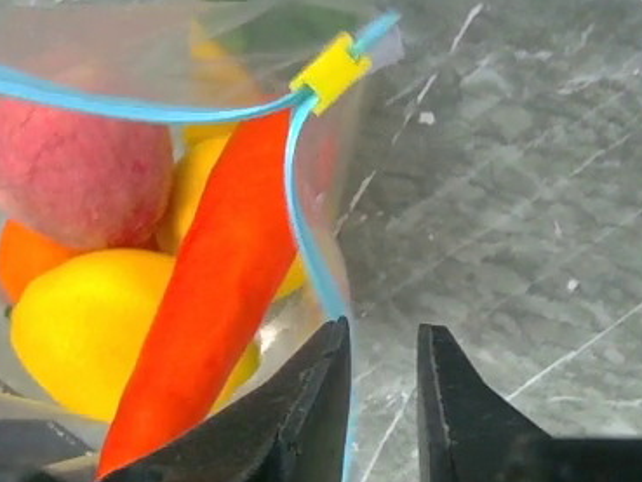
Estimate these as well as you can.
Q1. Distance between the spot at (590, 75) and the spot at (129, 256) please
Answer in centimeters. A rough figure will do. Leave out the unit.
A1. 23

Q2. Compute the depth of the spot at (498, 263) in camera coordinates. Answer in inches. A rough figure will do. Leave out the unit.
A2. 15

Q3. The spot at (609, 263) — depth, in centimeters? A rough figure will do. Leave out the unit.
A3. 36

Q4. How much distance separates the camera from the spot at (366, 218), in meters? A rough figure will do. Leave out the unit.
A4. 0.39

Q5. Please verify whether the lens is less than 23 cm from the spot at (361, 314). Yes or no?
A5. no

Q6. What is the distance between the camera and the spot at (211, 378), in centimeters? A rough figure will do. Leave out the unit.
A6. 23

